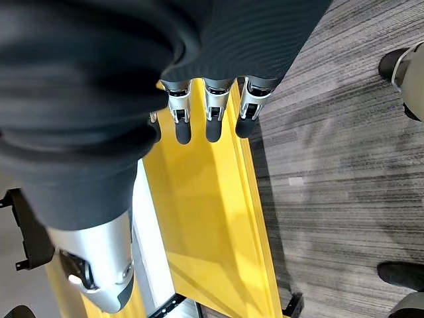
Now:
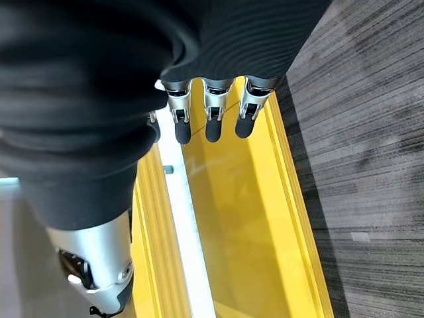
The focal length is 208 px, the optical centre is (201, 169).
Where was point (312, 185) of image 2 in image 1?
[258, 136]
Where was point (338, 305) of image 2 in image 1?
[274, 242]
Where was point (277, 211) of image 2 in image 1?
[224, 157]
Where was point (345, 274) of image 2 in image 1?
[281, 215]
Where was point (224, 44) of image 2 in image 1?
on the gripper
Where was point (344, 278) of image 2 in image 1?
[280, 219]
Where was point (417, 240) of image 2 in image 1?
[341, 181]
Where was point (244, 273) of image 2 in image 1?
[193, 222]
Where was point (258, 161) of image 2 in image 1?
hidden
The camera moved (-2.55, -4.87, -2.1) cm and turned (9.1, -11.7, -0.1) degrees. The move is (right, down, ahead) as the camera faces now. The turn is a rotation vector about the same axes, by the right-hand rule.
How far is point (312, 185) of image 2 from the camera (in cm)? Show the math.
Same point in image 1: (258, 136)
Lens distortion: small
Without the rotation = (258, 136) rotated by (-9.1, 11.7, 0.1) degrees = (306, 168)
Parallax in y = 168 − 185 = -17 px
Pixels from centre = 168 − 169 = -1 px
Depth = (focal length × move down − pixels from centre × move ahead) ÷ parallax = (208 × (-4.87) − (-1) × (-2.1)) ÷ (-17) = (-1012.96 − 2.1) ÷ (-17) = -1015.06 ÷ (-17) = 59.7 cm
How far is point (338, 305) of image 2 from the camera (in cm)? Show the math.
Same point in image 1: (274, 242)
Lens distortion: small
Without the rotation = (274, 242) rotated by (-9.1, 11.7, 0.1) degrees = (334, 292)
Parallax in y = 292 − 305 = -13 px
Pixels from centre = 292 − 169 = 123 px
Depth = (focal length × move down − pixels from centre × move ahead) ÷ parallax = (208 × (-4.87) − 123 × (-2.1)) ÷ (-13) = (-1012.96 − (-258.3)) ÷ (-13) = -754.66 ÷ (-13) = 58.1 cm
